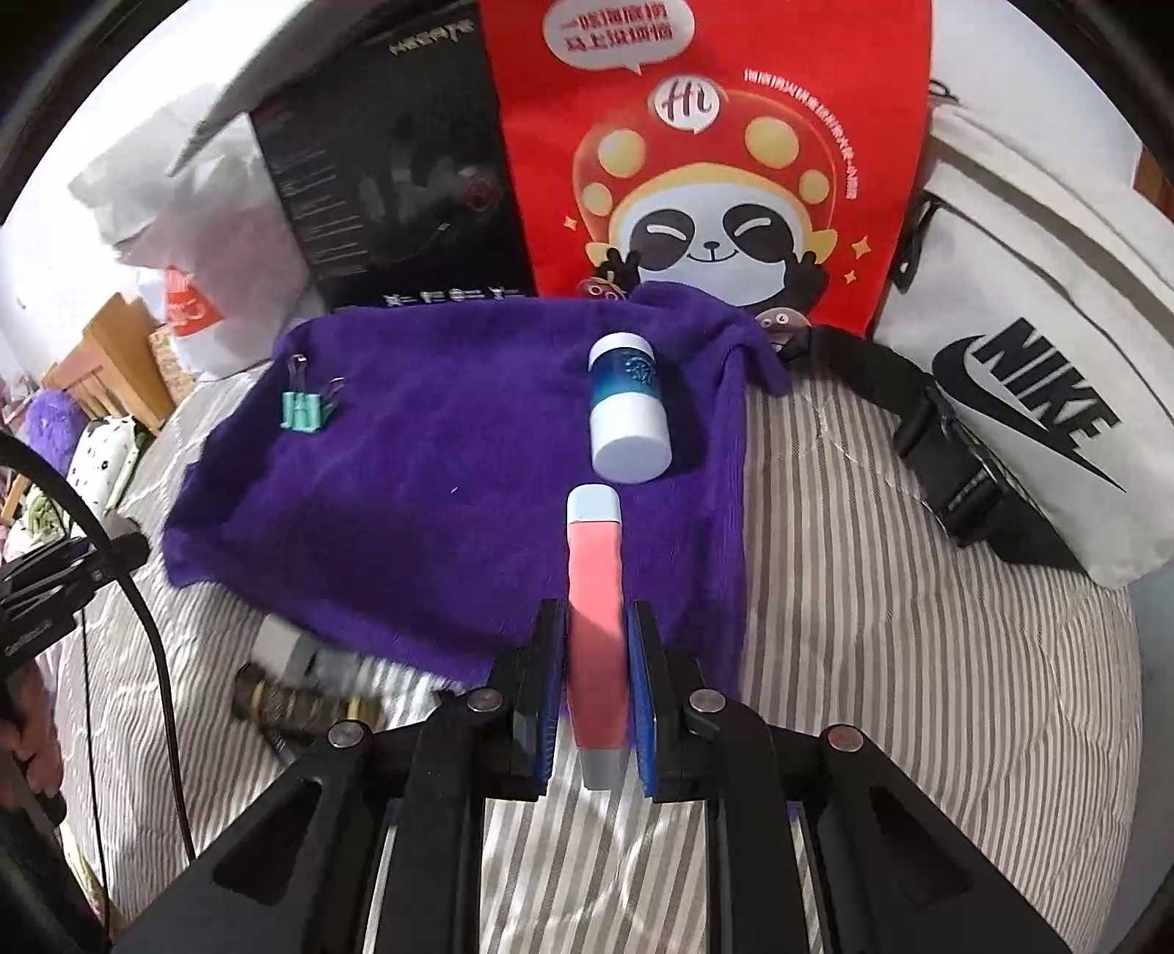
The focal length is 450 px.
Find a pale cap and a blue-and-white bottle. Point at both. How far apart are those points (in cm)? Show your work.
Pale cap: pixel (594, 504), depth ≈ 13.7 cm
Blue-and-white bottle: pixel (628, 408), depth ≈ 19.8 cm
Gap across the image ≈ 4.4 cm
Depth gap = 19.8 - 13.7 = 6.1 cm
Total distance = √(gap across the image² + depth gap²) = √(4.4² + 6.1²) = 7.5 cm
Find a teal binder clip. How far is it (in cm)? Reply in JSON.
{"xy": [303, 411], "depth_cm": 26.2}
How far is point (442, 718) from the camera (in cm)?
6.9
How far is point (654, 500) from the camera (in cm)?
21.2
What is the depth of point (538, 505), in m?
0.215
